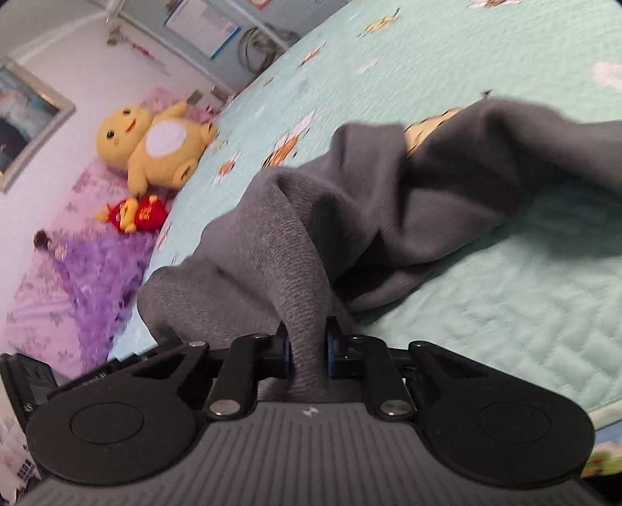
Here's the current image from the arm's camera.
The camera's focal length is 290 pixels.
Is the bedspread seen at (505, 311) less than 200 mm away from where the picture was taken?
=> yes
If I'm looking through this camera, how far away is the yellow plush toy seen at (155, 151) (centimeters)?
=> about 113.3 cm
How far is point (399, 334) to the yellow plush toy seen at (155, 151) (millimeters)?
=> about 1331 mm
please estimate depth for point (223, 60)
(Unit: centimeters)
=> about 200.5 cm
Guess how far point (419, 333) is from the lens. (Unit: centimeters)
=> about 17.5 cm
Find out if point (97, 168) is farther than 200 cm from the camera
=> no
